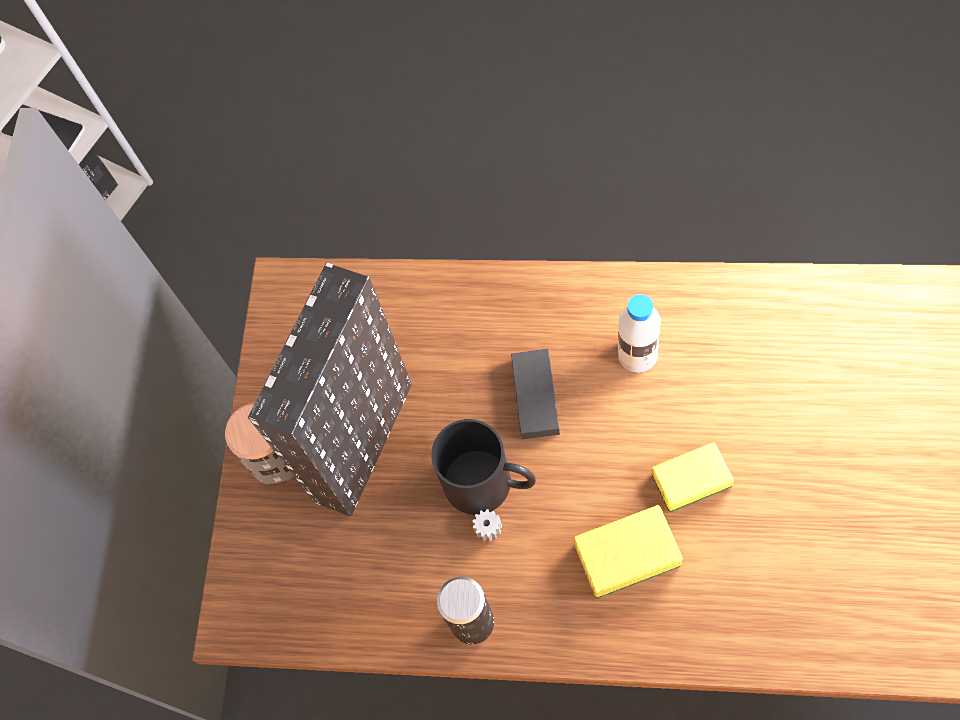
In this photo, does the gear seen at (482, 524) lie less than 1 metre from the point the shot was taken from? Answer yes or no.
No.
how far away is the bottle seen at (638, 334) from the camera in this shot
1.4 metres.
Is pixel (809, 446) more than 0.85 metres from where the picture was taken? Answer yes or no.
Yes.
